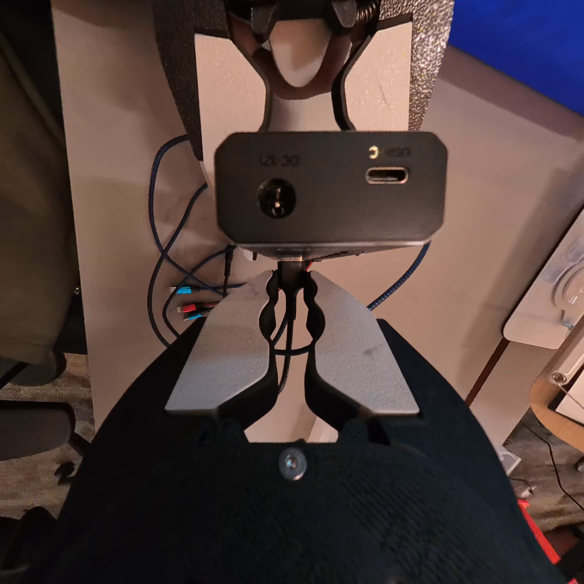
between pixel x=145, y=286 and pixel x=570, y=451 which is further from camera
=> Pixel x=570, y=451.
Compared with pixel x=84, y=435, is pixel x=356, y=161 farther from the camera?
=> Nope.
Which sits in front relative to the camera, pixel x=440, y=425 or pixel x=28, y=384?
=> Pixel x=440, y=425.
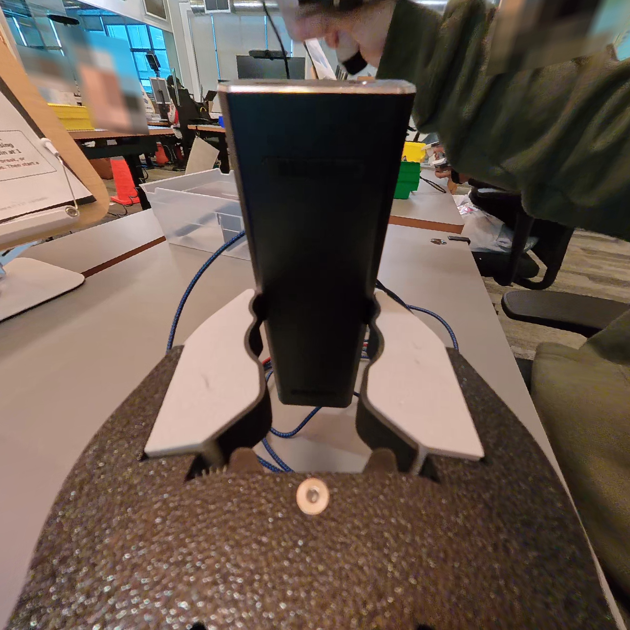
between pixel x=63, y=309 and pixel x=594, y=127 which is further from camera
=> Pixel x=63, y=309.
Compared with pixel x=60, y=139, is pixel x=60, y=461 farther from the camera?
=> Nope.
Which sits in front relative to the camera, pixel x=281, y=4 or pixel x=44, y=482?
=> Pixel x=44, y=482.
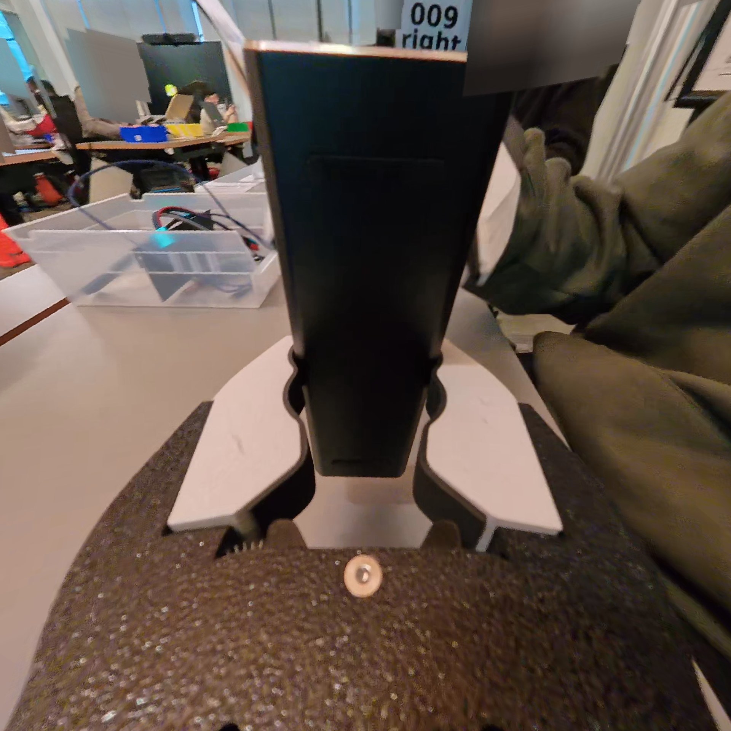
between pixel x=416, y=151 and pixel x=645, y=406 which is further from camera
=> Pixel x=645, y=406.
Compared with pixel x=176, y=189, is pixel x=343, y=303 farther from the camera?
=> Nope.
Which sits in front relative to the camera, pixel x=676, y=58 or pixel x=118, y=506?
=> Pixel x=118, y=506.
